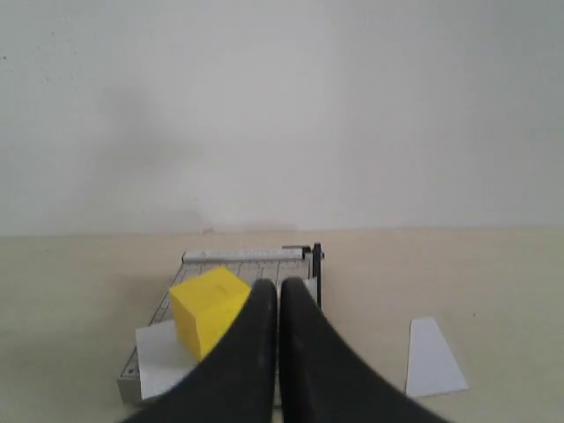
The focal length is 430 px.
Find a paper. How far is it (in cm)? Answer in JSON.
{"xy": [165, 360], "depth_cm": 41.3}
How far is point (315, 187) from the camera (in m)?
0.680
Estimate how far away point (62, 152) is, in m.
0.704
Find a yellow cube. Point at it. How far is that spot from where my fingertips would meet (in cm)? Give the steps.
Where the fingertips would meet: pixel (278, 307), depth ≈ 12.0 cm
Yellow cube: pixel (206, 303), depth ≈ 39.5 cm
Forward = object depth − fingertip depth = 39.5 − 12.0 = 27.5 cm
Right of the fingertips ≈ -6.7 cm
Down from the fingertips ≈ 6.9 cm
Straight-line distance = √(forward² + right² + down²) = √(27.5² + (-6.7)² + 6.9²) = 29.1 cm
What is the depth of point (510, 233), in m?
0.655
